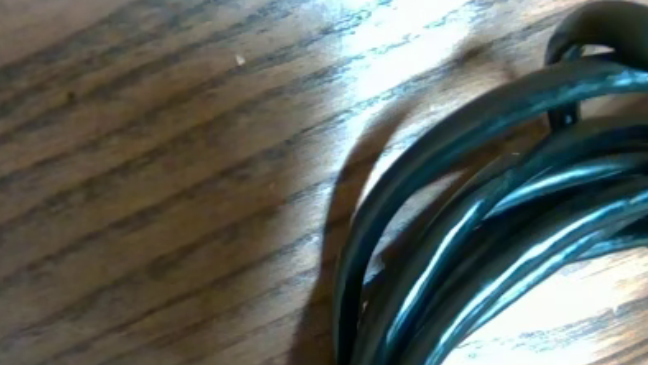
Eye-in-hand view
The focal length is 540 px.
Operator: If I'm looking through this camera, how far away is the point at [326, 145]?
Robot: about 8.5 cm
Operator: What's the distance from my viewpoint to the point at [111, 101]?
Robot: about 7.8 cm
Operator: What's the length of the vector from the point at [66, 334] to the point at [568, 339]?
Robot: about 9.1 cm
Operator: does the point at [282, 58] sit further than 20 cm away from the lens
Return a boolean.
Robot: false
